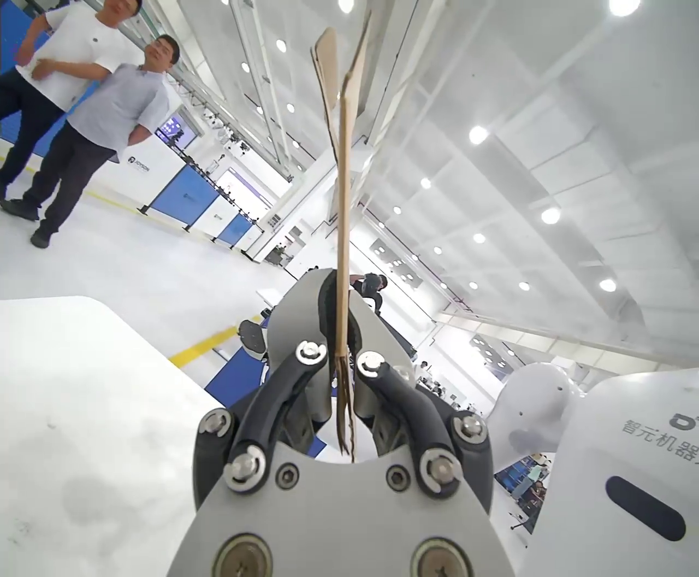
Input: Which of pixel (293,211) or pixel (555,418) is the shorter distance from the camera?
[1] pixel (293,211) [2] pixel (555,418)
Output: [2]
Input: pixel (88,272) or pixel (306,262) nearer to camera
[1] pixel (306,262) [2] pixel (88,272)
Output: [2]
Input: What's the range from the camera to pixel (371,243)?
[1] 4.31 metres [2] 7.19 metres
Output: [2]
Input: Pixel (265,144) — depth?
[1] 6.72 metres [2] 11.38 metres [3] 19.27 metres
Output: [1]
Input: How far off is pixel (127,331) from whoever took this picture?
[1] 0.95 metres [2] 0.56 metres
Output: [2]
